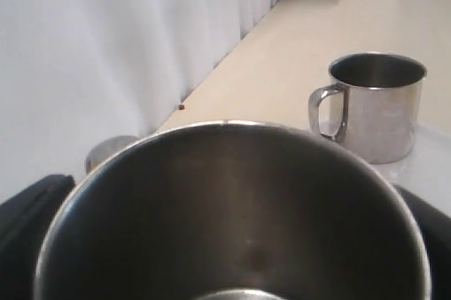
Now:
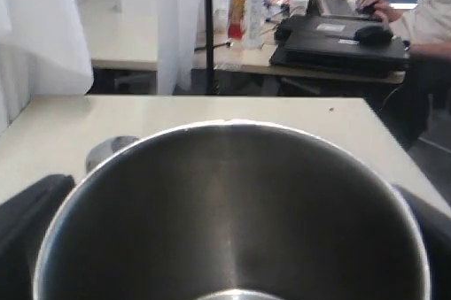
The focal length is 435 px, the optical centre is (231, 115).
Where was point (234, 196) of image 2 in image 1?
moved
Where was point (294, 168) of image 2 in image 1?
moved
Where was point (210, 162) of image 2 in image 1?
moved
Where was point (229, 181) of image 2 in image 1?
moved
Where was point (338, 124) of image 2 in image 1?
out of view
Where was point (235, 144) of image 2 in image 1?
moved
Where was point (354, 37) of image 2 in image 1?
out of view
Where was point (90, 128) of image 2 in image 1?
[342, 13]
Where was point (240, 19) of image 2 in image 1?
out of view
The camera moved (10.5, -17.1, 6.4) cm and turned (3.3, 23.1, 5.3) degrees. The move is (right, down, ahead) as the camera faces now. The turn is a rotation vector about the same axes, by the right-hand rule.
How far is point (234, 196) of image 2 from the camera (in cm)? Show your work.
Match in image 1: it moved, so can't triangulate
Depth by eye ≈ 12.1 cm
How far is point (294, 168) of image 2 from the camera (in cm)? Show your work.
Match in image 1: it moved, so can't triangulate
Depth by eye ≈ 11.3 cm
